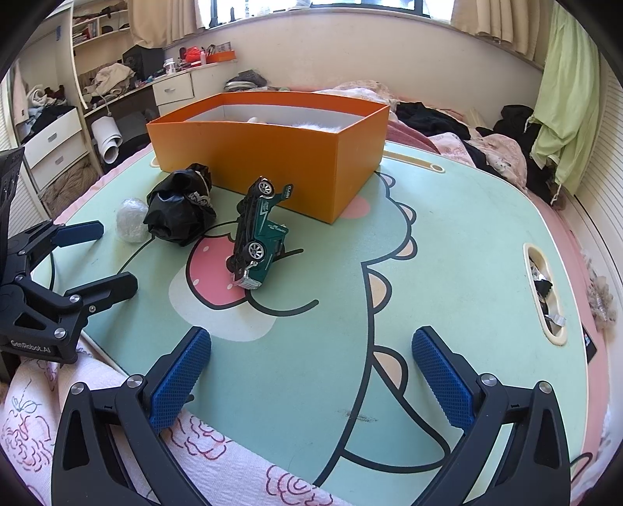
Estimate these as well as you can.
- Farther one, the spot at [492, 189] or the spot at [284, 468]?
= spot at [492, 189]
- Tell me the distance between the spot at [492, 189] and the spot at [350, 181]. I need it in centimeters. Number only.
= 19.9
- Out of the spot at [291, 141] and the spot at [313, 469], which one is the farther away?
= spot at [291, 141]
- Can you tell how far the spot at [192, 228] is from the camera? I need it in centimeters. Number only.
= 16.2
